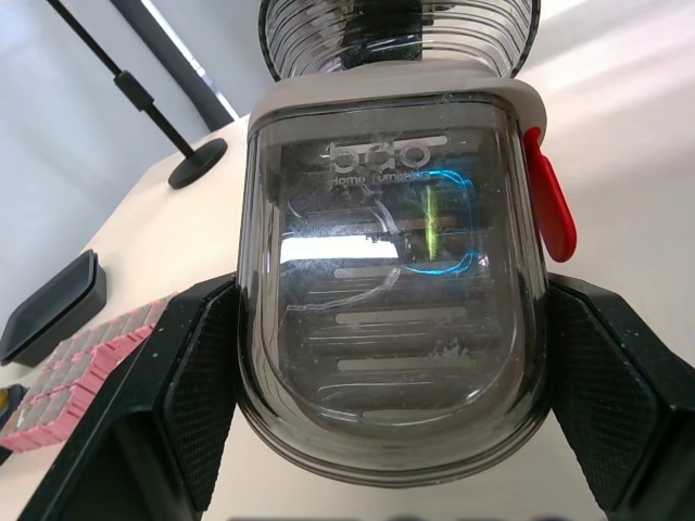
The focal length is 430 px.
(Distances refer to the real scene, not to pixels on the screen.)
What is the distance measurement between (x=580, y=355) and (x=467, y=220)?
0.106 feet

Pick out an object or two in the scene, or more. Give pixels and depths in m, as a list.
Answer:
- lid (397,33): 0.113 m

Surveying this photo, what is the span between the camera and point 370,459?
0.08 meters

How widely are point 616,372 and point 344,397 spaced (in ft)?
0.15

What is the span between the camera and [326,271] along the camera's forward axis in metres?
0.09

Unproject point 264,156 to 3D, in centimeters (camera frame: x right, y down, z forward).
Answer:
(-1.9, -2.4, 9.8)

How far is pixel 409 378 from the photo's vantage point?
0.08 meters

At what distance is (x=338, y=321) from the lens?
8.4cm

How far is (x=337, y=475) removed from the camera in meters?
0.08

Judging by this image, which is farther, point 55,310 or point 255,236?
point 55,310

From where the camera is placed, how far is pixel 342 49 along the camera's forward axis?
11.7 cm

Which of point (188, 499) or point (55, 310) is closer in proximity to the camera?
point (188, 499)

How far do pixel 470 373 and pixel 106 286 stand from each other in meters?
0.50

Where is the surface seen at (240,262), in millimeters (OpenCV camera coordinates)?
(-24, 0, 95)

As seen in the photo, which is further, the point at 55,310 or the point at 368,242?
the point at 55,310

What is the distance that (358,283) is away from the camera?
0.09 meters

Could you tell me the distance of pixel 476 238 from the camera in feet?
0.28
